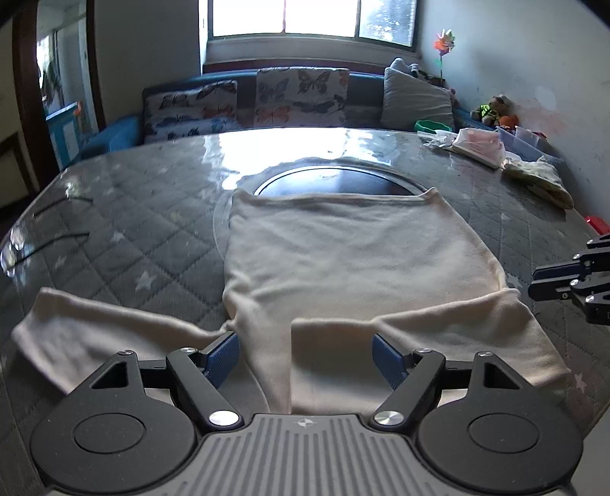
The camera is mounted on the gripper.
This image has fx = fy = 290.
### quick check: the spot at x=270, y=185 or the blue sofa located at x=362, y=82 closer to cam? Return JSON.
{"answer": "spot at x=270, y=185"}

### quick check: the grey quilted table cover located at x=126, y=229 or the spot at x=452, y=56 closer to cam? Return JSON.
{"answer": "grey quilted table cover located at x=126, y=229"}

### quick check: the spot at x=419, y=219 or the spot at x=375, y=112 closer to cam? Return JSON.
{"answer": "spot at x=419, y=219"}

